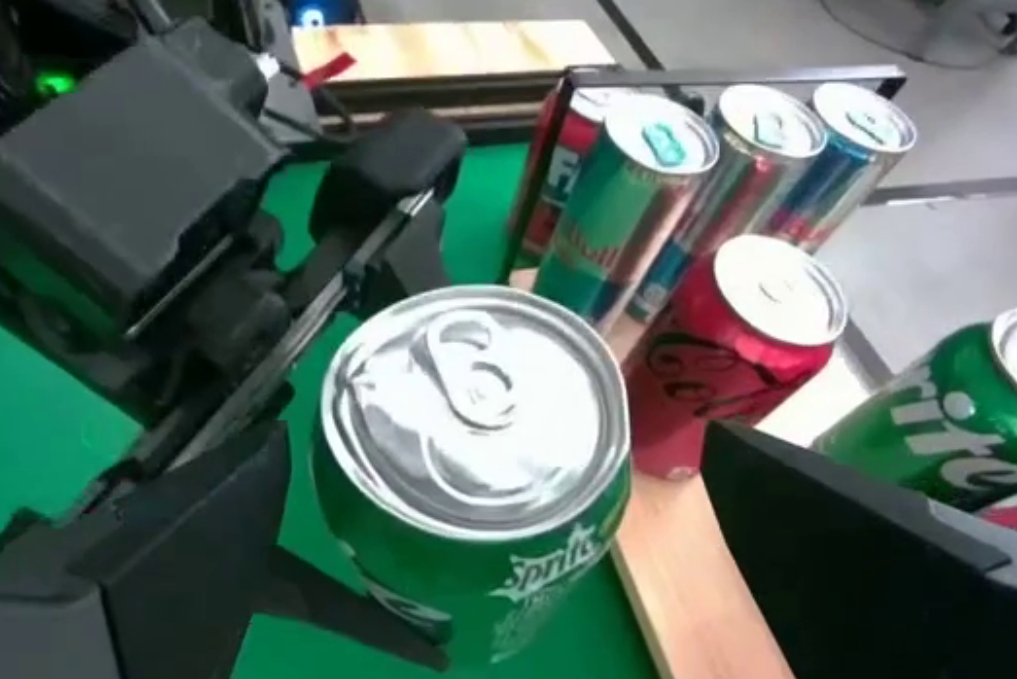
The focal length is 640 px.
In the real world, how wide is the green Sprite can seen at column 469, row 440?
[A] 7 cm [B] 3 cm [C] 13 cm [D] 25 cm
A

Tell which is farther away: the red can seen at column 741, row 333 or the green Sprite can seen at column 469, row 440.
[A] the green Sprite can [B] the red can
B

